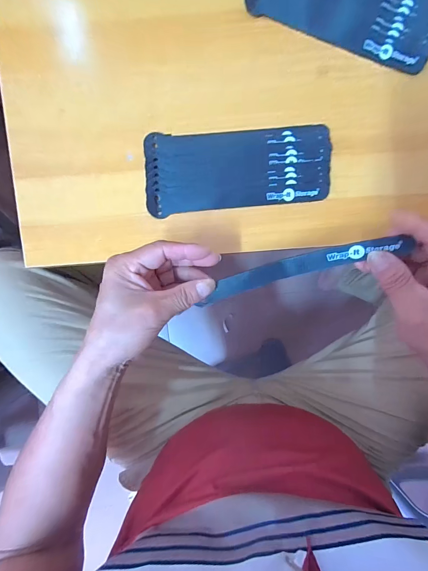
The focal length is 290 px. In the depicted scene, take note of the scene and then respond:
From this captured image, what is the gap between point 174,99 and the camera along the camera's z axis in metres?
0.345

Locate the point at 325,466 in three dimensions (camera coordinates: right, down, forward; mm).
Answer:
(115, 187, 264)

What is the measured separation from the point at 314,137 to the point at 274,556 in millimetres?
394

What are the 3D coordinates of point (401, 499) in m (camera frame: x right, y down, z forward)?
(0.475, 0.541, 0.622)

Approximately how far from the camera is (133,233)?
1.132 ft

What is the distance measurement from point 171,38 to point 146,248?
0.243m

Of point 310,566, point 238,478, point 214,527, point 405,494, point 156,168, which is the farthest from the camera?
point 405,494

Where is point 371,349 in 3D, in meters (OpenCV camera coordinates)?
(0.232, 0.095, 0.387)

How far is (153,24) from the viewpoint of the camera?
34.0 cm

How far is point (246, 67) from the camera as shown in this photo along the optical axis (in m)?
0.339

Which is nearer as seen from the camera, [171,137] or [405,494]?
[171,137]

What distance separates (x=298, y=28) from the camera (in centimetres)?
33.0

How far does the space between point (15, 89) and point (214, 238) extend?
26.1cm

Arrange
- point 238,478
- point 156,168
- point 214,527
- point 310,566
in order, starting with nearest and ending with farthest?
point 310,566 < point 214,527 < point 238,478 < point 156,168

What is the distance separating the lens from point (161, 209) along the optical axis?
1.115 ft

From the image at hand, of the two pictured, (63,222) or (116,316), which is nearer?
(116,316)

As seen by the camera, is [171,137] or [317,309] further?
[317,309]

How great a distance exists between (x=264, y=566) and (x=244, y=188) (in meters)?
0.346

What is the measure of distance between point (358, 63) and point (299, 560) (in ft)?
1.552

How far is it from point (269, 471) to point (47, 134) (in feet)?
1.390

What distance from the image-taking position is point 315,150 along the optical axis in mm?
320

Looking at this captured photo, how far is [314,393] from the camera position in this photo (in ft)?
1.304

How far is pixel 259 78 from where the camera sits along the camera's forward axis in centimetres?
33.7
